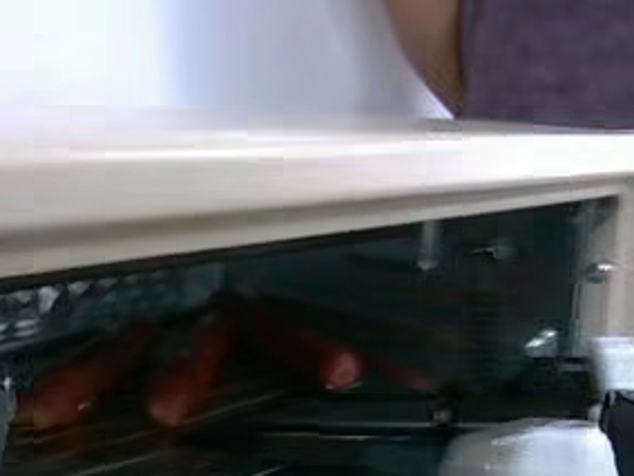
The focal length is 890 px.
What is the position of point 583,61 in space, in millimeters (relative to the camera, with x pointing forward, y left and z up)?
(902, -256, 168)

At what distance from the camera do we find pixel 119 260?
145 millimetres

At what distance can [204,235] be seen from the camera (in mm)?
160

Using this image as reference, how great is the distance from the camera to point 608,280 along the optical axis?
326 mm

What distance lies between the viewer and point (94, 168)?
13.4cm

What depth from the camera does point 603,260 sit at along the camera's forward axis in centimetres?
32.7

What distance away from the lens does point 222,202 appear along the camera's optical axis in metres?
0.158

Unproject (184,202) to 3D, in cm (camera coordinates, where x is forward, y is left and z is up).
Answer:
(15.1, 2.3, 0.6)

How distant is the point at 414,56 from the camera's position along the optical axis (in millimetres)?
955

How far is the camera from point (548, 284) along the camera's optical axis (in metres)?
0.331

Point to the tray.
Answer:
[271, 419]
